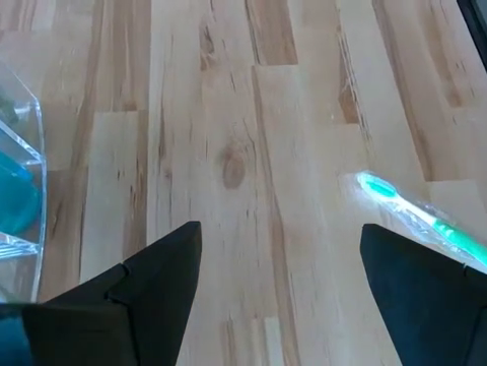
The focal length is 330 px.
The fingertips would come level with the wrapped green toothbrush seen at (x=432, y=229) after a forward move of 0.130 m.
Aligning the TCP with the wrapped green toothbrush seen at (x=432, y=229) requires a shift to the right.
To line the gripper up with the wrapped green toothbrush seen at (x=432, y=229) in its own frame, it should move 0.129 m to the right and 0.062 m down.
